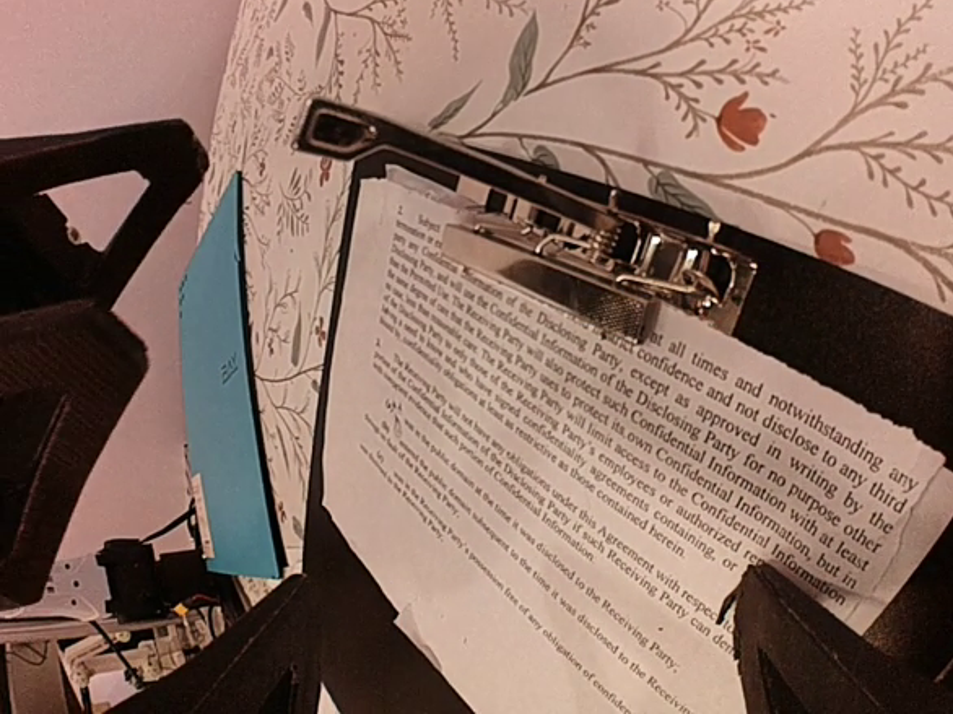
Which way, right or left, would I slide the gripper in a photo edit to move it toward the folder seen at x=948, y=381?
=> Right
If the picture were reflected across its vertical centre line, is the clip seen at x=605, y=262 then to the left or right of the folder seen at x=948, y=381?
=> Right
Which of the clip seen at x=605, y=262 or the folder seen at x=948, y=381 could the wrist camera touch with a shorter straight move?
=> The folder
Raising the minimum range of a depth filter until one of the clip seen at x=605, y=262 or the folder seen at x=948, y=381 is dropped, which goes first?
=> The folder
